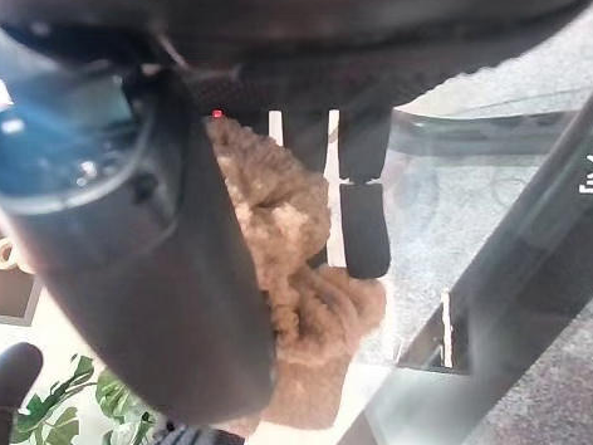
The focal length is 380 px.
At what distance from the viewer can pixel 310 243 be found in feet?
0.310

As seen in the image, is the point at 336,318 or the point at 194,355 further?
the point at 336,318

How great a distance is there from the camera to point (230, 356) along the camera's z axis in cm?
6.8

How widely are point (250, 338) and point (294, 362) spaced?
2.6 centimetres

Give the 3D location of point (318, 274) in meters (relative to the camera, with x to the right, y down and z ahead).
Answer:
(0.006, 0.014, 0.101)

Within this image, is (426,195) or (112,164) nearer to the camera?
(112,164)

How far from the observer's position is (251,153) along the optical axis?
0.094 m

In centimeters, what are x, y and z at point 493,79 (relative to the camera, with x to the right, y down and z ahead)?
(35.8, -26.2, 71.3)

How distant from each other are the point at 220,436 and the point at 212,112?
17.0cm

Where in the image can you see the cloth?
[299,268]

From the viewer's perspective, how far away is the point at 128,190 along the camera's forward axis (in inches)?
1.76

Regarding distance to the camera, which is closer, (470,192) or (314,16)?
(314,16)

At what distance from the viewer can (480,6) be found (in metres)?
0.047

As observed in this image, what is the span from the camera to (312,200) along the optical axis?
3.89 inches

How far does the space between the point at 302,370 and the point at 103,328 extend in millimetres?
53

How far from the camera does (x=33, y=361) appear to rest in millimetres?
171

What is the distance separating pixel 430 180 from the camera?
0.768m

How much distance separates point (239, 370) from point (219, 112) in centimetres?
5.8
